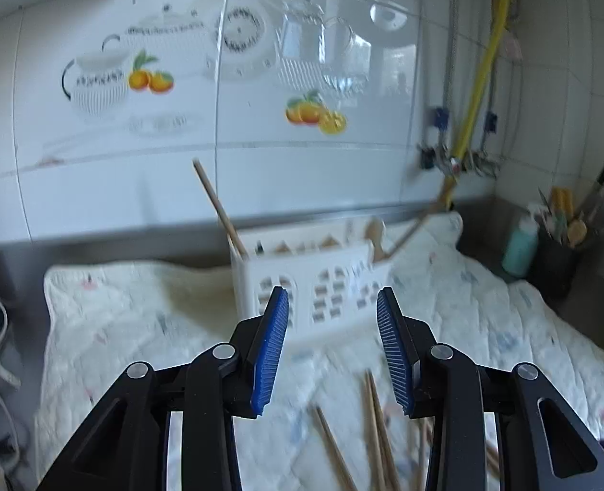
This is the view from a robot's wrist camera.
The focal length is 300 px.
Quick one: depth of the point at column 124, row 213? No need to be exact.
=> 15 inches.
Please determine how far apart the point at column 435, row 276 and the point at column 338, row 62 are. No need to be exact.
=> 16 inches.
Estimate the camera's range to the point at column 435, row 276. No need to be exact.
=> 20 inches.
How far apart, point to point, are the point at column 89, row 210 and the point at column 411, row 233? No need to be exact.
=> 18 inches.
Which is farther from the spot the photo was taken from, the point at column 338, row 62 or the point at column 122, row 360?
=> The point at column 338, row 62.
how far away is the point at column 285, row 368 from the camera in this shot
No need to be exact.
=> 13 inches.
